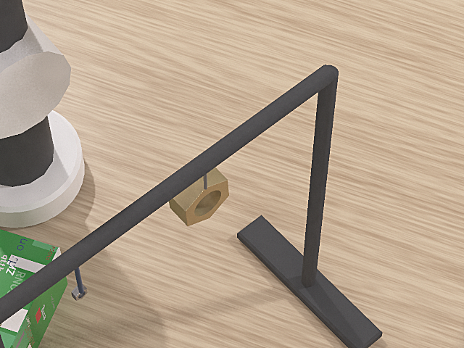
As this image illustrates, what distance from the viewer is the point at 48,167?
1227 mm

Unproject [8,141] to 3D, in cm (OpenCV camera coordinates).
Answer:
(-19.5, -2.8, 115.7)

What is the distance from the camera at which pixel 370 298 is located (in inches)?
47.01

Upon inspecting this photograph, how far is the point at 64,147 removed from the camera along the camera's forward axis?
1.240 meters

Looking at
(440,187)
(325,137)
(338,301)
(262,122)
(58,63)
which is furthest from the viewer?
(440,187)

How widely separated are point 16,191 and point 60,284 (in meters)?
0.101

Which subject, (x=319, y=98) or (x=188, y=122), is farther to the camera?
(x=188, y=122)

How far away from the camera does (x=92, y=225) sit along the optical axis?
48.63 inches

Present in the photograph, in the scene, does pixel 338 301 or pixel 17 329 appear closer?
pixel 17 329

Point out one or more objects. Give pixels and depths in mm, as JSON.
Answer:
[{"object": "nut", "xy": [200, 199], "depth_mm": 920}]

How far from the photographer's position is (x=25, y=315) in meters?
1.109

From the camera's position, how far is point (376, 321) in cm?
118.2

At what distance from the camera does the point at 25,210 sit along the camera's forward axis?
120.8cm

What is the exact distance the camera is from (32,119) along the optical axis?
1.122 metres

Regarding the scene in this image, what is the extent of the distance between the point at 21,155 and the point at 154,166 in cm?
14.6

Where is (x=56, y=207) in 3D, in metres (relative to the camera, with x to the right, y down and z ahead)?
(-0.162, 0.031, 1.228)

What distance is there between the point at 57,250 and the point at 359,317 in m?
0.272

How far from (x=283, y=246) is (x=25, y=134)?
0.254m
